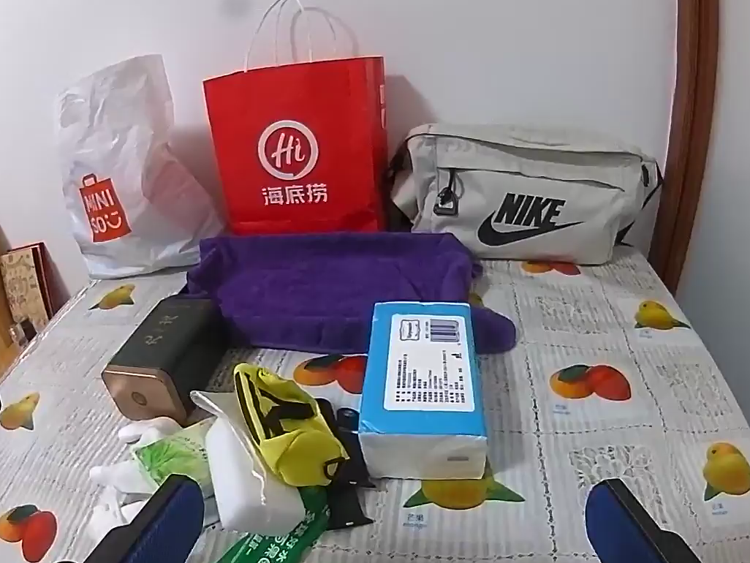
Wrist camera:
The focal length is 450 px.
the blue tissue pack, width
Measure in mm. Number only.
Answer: 86
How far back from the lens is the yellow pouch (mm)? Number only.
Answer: 282
